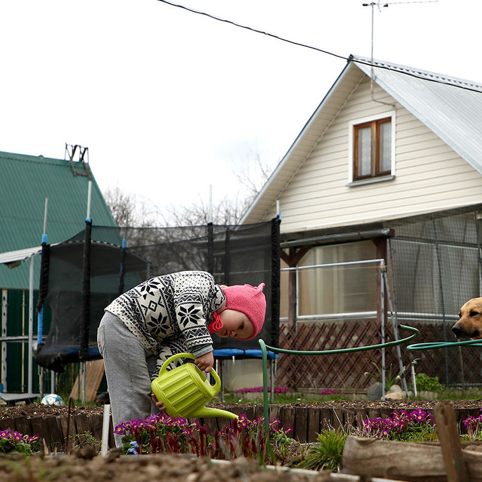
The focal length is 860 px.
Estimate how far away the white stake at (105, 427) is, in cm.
441.0
